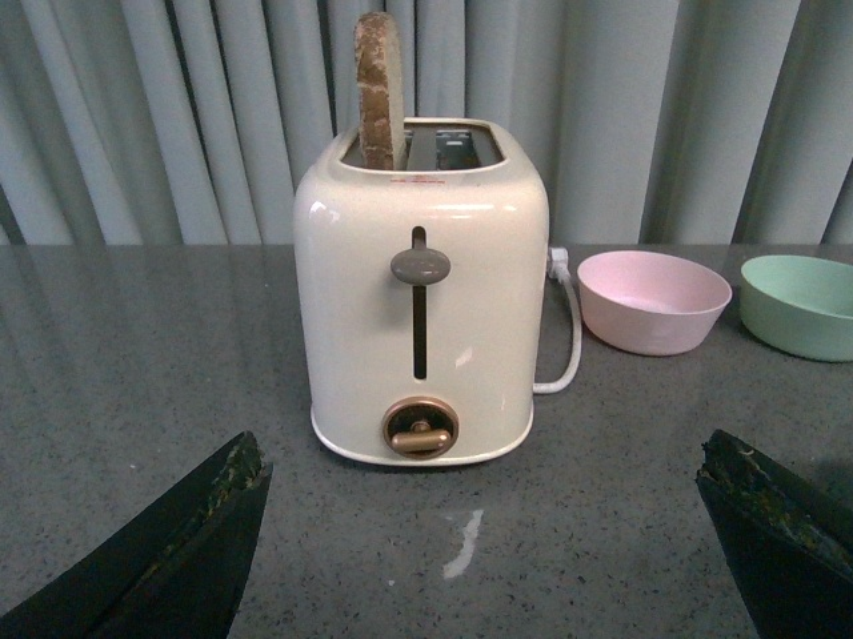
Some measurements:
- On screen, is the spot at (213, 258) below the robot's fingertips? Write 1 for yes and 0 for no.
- 0
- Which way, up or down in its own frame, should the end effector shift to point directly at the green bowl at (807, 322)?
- down
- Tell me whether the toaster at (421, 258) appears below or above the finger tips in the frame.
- above
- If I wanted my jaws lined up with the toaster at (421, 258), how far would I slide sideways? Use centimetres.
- left by 1.0 centimetres
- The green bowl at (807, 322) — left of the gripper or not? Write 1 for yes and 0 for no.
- 0
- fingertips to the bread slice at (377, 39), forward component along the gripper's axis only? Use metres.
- 0.237 metres
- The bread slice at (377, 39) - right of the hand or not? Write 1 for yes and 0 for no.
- 0
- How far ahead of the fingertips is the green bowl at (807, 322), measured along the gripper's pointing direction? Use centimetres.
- 25.9 centimetres
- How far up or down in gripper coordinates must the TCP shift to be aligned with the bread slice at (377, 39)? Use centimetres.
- up by 6.2 centimetres
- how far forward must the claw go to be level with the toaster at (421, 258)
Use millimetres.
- 118 millimetres
